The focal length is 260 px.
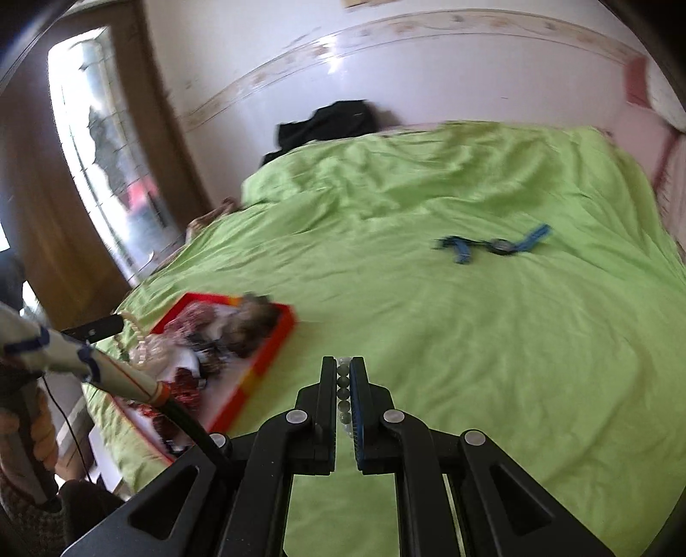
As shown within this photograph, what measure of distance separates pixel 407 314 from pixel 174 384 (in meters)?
0.316

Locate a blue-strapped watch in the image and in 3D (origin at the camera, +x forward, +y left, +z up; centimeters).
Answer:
[497,246], at (38.5, -27.1, 8.4)

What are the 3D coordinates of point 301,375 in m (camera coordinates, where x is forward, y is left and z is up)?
(0.299, 0.044, -0.094)

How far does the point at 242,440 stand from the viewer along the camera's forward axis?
6.9 cm

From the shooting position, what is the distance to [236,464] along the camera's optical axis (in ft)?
0.198

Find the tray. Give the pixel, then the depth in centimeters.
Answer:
[274, 342], 33.0 centimeters

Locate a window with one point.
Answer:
(98, 150)

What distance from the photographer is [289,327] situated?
1.180 feet

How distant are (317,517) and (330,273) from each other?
360 millimetres

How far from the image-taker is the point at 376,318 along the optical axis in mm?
339

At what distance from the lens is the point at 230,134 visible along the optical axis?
96.7 centimetres

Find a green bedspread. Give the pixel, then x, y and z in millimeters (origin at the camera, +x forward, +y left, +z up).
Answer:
(471, 342), at (273, -153, -54)

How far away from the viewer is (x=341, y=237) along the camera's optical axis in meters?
0.539

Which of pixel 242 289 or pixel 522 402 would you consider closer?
pixel 522 402

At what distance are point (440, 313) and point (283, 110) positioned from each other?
0.943 meters

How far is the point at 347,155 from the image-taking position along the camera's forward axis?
57.7 cm

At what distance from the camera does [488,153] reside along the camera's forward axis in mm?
411

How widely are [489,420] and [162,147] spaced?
1466 millimetres

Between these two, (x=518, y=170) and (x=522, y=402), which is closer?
(x=522, y=402)

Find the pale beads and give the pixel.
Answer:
(343, 385)

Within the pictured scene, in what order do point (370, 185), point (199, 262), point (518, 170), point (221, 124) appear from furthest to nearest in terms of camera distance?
point (221, 124)
point (199, 262)
point (370, 185)
point (518, 170)

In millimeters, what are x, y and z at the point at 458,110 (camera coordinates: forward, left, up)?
(582, -359, 556)
